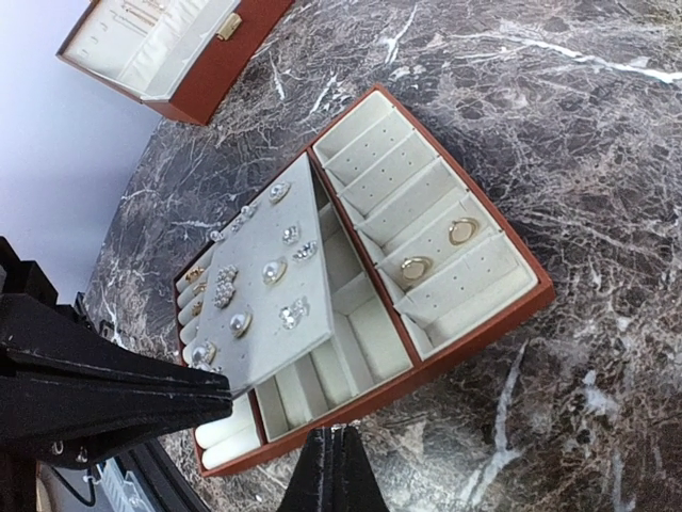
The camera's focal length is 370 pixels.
Prompt: Report the point-to-point distance between pixel (275, 184) and pixel (22, 274).
[A] 0.316m
[B] 0.219m
[C] 0.151m
Response: C

Prompt: Let me know the depth of pixel (422, 310).
[A] 0.047m
[B] 0.147m
[C] 0.101m
[D] 0.069m
Response: B

Prompt: Please tell me the depth of pixel (127, 224) as seen from the camera.
[A] 0.470m
[B] 0.926m
Response: A

Prompt: Determine whether pixel (292, 201) is positioned at a distance of less than 0.081m from the camera.
[A] No
[B] Yes
Response: A

Prompt: I'm wondering how far pixel (292, 201) is from pixel (422, 310).
[A] 0.161m
[B] 0.298m
[C] 0.554m
[D] 0.087m
Response: D

Prompt: What is the true 3D distance from pixel (467, 301) to pixel (127, 224)?
[A] 0.780m
[B] 0.482m
[C] 1.263m
[D] 2.045m
Response: B

Prompt: Could you estimate how far pixel (22, 274) is from the camera?
[A] 0.730m
[B] 0.209m
[C] 0.112m
[D] 0.391m
Response: C

Prompt: Taking 0.07m as the threshold, is pixel (467, 301) beyond it from the camera?
[A] No
[B] Yes
Response: B

